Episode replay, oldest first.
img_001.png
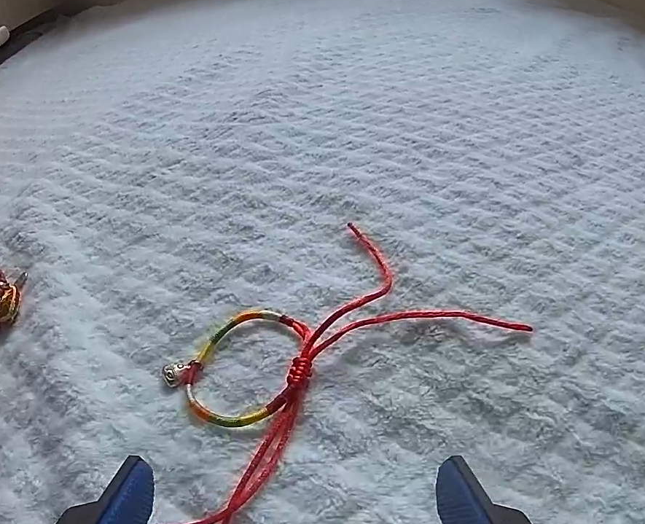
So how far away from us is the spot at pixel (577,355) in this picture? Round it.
16cm or so.
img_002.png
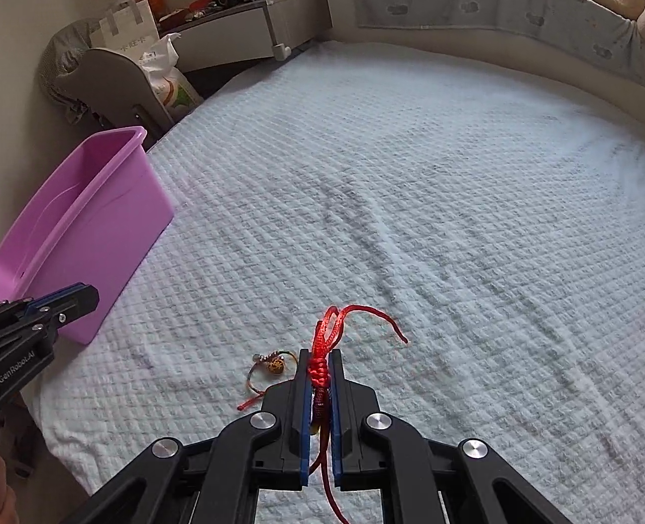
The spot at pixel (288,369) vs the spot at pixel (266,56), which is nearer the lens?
It looks like the spot at pixel (288,369) is nearer.
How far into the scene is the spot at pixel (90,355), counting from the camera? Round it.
Roughly 39cm.
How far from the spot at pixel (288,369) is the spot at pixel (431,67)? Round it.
I'd say 93cm.
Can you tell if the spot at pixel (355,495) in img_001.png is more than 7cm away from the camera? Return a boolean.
True
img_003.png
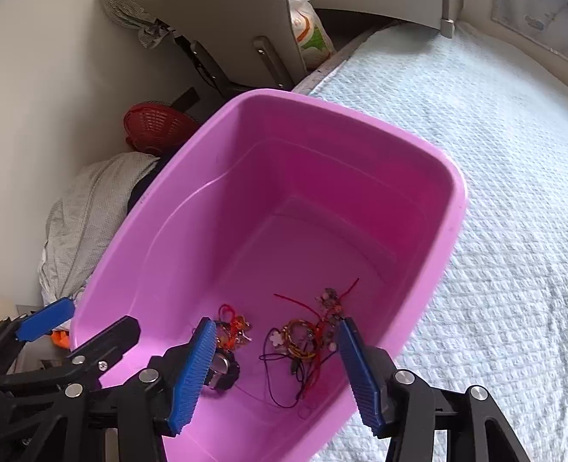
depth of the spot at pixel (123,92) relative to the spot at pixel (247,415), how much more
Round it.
About 55cm.
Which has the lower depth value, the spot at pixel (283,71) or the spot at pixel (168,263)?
The closer one is the spot at pixel (168,263).
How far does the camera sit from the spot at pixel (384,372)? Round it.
Depth: 8cm.
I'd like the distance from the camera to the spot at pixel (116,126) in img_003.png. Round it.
90cm or so.
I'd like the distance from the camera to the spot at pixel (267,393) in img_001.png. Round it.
Maybe 15cm.
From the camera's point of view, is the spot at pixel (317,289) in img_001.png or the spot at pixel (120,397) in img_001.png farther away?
The spot at pixel (317,289) in img_001.png.
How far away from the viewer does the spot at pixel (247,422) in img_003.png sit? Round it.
Somewhere near 28cm.
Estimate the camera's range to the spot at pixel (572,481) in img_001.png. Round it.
Around 12cm.
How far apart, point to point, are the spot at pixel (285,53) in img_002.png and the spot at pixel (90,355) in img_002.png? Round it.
That's roughly 95cm.
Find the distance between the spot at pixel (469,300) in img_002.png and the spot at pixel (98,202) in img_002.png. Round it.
Estimated: 53cm.
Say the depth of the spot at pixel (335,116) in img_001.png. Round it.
The depth is 30cm.
